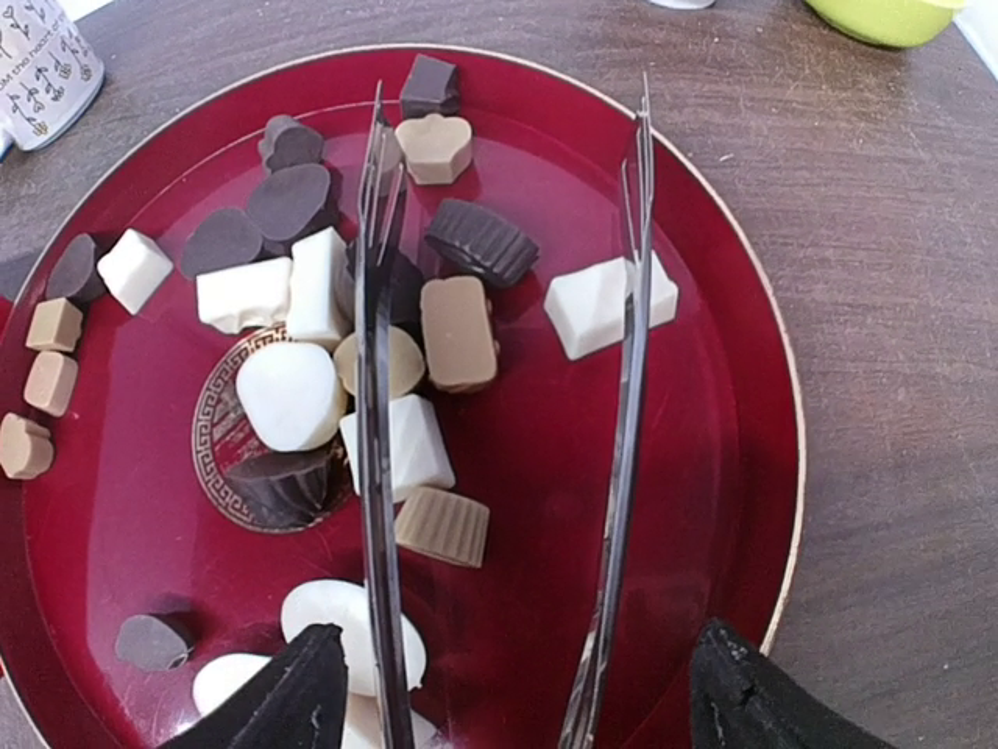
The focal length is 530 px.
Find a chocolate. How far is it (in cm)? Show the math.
Position in the image: (470, 234)
Endpoints: (434, 216), (529, 269)
Apparent span = √((529 − 434)² + (269 − 216)²) = 109 px
Actual span ≈ 3.2 cm
Depth = focal length × actual span / apparent span = 530 × 3.2 / 109 = 15.6 cm
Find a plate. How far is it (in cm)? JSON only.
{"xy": [116, 537], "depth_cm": 14.8}
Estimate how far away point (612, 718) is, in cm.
12.0
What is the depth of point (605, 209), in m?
0.172
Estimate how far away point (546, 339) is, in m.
0.158
